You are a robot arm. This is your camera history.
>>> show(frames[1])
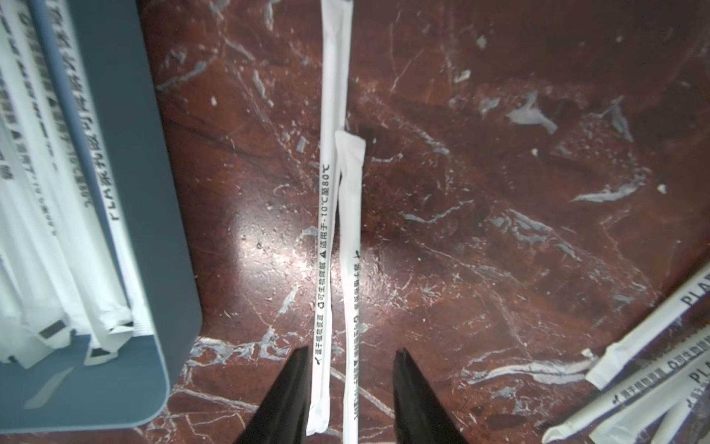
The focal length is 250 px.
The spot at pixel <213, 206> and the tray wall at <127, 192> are 39 millimetres apart.
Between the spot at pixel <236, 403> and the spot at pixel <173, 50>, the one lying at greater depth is the spot at pixel <236, 403>.
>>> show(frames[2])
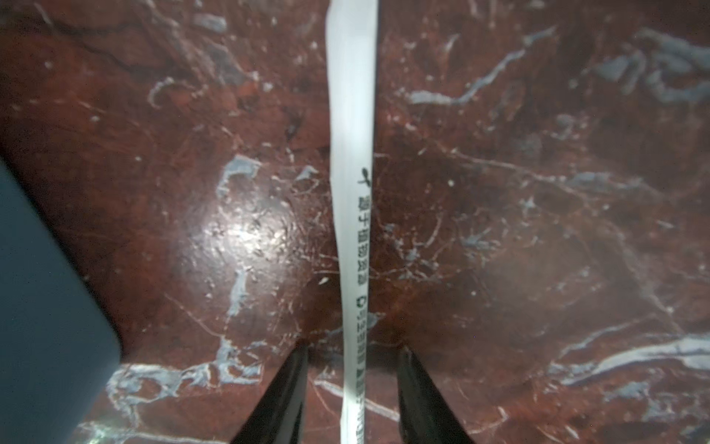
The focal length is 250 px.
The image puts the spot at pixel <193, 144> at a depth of 71 millimetres.
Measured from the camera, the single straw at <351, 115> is 67 millimetres away.
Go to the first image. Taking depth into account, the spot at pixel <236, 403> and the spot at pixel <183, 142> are 155 millimetres apart.
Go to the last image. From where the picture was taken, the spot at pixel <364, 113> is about 67 millimetres away.
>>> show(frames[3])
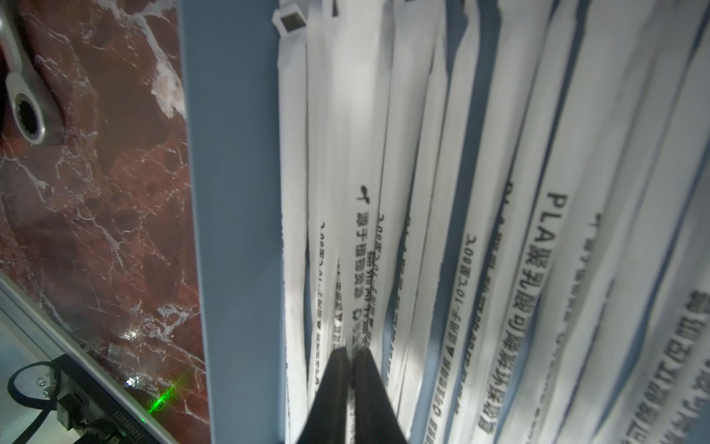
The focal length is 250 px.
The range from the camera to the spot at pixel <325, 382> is 73 millimetres.
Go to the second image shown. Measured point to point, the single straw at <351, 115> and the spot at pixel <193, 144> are 46 millimetres apart.
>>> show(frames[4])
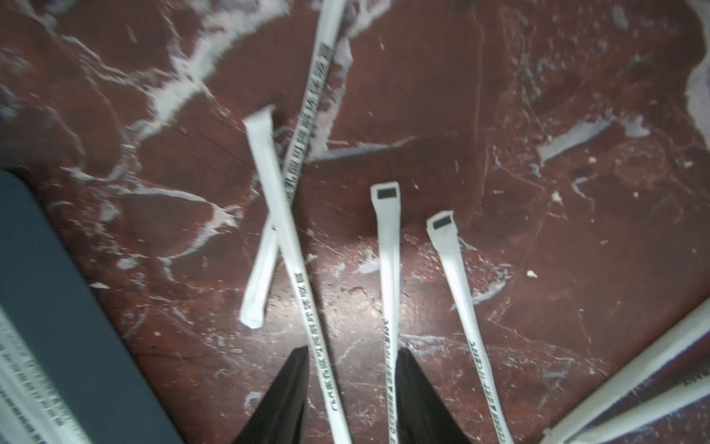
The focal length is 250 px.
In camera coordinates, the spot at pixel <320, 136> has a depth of 134 millimetres.
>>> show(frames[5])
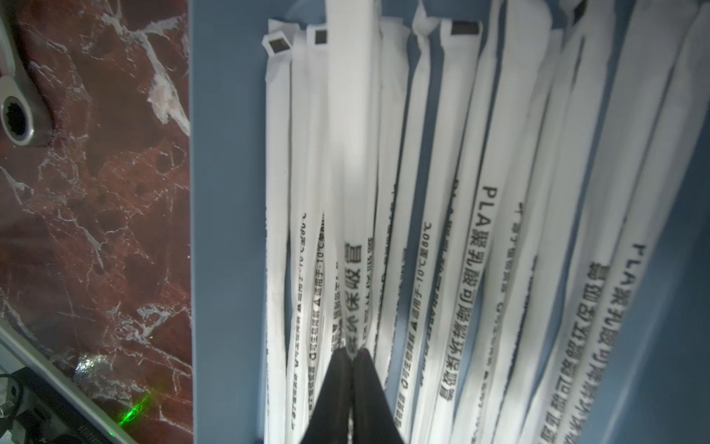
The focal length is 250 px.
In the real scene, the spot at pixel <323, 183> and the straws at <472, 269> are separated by 71 millimetres, point to point.
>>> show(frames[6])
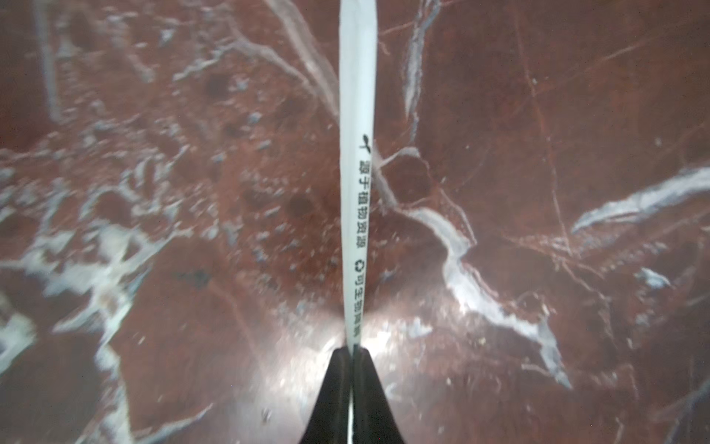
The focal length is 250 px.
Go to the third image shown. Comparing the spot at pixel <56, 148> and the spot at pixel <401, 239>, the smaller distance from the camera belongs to the spot at pixel <401, 239>.
